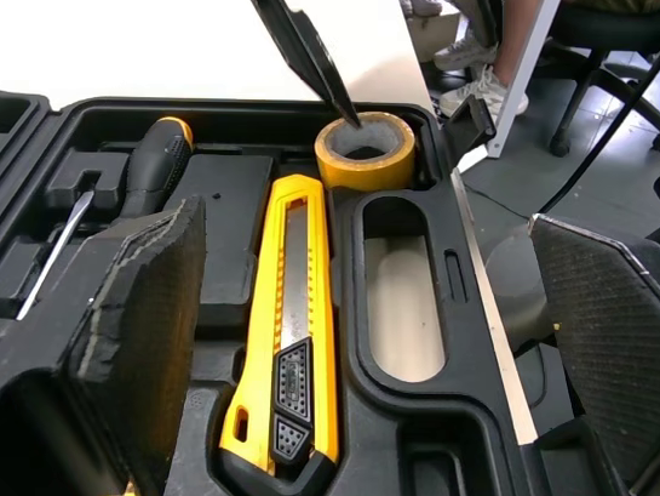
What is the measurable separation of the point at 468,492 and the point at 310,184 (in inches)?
5.61

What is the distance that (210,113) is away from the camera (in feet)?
0.83

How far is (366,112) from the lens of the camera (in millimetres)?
237

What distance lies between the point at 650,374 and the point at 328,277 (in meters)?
0.13

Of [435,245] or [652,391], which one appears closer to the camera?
[652,391]

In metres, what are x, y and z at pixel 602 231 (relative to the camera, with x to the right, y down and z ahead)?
(0.047, -0.003, 0.080)

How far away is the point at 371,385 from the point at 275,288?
0.177 ft

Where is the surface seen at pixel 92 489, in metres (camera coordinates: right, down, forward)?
(-0.032, 0.033, 0.064)

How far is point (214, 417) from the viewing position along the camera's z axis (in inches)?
5.90

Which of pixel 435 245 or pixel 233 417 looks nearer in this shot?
pixel 233 417

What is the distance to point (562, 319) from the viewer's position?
89mm

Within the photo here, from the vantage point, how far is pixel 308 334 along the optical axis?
0.17 m

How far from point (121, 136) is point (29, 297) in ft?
0.37

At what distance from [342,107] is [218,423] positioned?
5.68 inches

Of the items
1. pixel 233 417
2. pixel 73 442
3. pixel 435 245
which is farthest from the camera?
pixel 435 245

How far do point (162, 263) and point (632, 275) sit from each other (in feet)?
0.23

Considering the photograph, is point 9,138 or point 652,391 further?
point 9,138

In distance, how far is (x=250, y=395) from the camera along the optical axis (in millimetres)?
154

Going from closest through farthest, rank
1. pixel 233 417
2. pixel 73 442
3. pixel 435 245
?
pixel 73 442, pixel 233 417, pixel 435 245

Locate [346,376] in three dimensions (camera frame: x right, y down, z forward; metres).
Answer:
(0.005, 0.042, 0.157)

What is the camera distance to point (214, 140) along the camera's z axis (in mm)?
261

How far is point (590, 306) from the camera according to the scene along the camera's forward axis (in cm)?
8.0

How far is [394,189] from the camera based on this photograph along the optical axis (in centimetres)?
21.0
